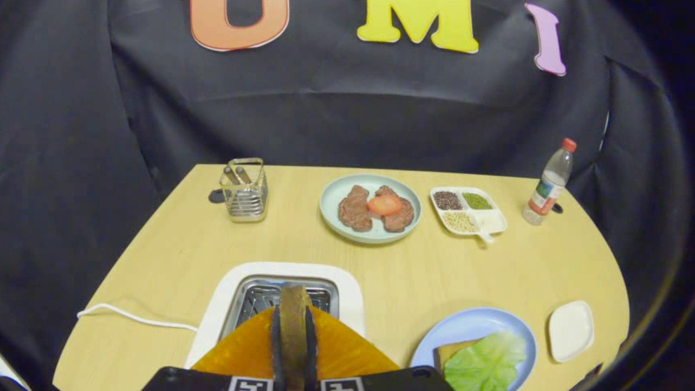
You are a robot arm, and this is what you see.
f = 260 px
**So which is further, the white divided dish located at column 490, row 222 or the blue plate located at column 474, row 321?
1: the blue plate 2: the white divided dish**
2

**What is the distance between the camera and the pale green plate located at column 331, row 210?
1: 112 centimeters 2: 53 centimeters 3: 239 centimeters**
2

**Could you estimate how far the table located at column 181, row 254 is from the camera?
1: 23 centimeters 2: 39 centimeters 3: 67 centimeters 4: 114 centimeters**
2

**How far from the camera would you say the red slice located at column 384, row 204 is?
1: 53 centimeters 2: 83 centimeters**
1

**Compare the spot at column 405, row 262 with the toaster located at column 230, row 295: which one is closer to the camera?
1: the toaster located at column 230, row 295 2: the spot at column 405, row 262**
1

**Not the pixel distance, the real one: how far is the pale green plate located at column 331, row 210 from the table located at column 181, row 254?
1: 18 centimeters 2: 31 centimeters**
2

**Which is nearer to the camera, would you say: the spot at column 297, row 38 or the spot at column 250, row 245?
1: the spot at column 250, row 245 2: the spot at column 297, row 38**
1

